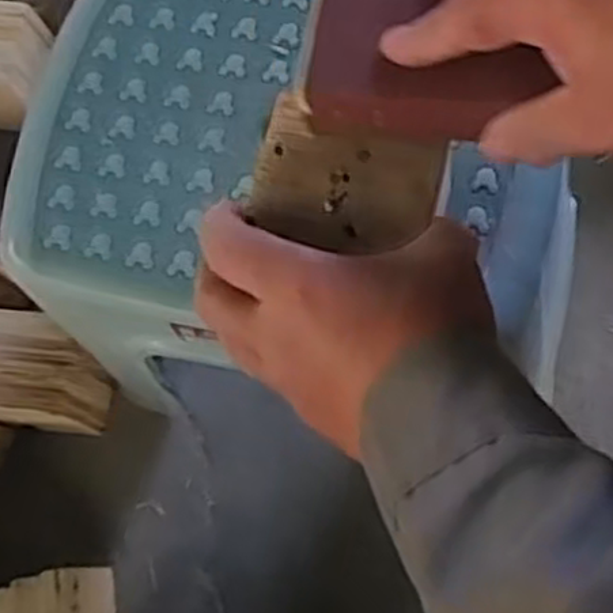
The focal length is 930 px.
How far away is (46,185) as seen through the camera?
0.546m

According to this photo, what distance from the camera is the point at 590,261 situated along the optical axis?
0.755m

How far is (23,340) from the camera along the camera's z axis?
2.506 feet

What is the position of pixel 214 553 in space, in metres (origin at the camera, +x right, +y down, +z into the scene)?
(-0.072, 0.199, 0.779)

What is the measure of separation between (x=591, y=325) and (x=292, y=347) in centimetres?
44.2

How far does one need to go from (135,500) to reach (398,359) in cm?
51.0

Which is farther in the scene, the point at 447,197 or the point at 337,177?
the point at 447,197

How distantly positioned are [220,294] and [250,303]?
0.059 ft

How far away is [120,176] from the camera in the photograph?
21.25 inches

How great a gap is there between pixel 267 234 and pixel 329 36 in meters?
0.096

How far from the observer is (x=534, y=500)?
30.7cm

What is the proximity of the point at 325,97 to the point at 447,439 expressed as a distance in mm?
166

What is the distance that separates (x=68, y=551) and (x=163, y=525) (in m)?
0.081

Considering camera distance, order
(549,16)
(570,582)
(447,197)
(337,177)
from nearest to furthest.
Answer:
(570,582)
(549,16)
(337,177)
(447,197)

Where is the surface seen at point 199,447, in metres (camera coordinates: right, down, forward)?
(-0.087, 0.117, 0.801)

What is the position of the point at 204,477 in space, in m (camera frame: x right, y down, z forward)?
(-0.082, 0.141, 0.796)

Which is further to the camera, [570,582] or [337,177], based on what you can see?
[337,177]

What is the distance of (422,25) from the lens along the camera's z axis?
37.5 cm

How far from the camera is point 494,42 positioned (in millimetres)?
354

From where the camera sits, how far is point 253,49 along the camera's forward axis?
54.7 cm

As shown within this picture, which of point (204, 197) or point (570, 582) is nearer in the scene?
point (570, 582)

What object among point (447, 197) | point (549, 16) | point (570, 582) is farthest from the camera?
point (447, 197)

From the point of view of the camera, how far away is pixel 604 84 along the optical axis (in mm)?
324
